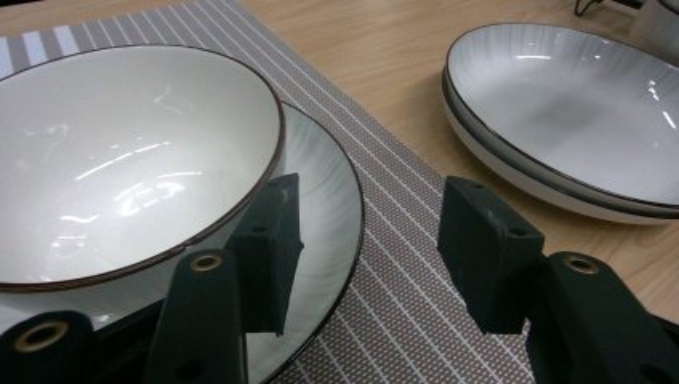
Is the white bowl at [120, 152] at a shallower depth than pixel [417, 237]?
yes
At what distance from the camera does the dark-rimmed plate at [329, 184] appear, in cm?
roughly 17.8 centimetres
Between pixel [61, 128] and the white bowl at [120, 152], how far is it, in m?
roughly 0.023 metres
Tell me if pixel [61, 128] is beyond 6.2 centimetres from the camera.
yes
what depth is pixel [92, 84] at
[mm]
roughly 146 millimetres
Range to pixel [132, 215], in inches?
roughly 6.3 inches
